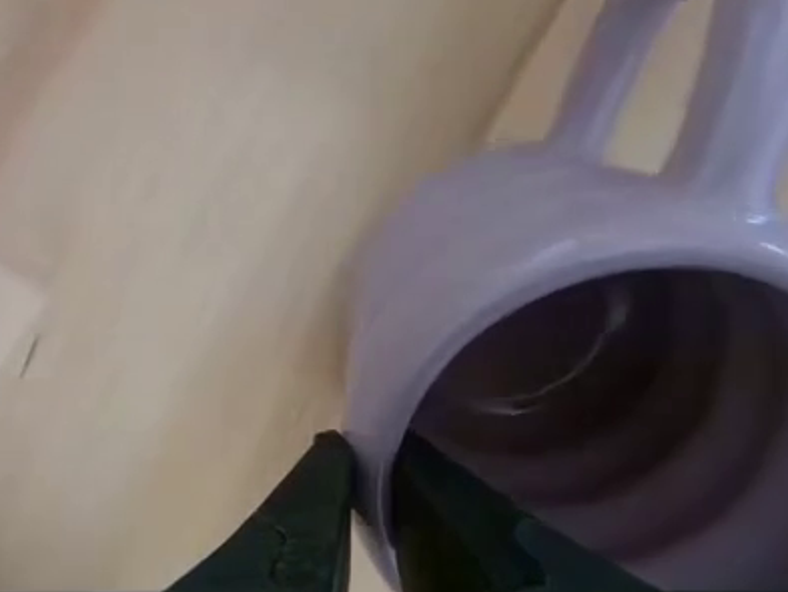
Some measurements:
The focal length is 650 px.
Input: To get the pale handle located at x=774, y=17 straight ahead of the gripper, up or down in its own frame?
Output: The gripper should go up.
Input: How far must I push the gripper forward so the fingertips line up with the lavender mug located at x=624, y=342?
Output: That'd be 1.8 in.
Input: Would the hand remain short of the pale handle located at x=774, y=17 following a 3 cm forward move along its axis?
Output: no
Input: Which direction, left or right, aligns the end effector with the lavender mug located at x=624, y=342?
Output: Right, no doubt.
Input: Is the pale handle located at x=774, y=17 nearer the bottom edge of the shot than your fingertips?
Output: No.
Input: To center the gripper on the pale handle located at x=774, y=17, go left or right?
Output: Right for the pale handle located at x=774, y=17.
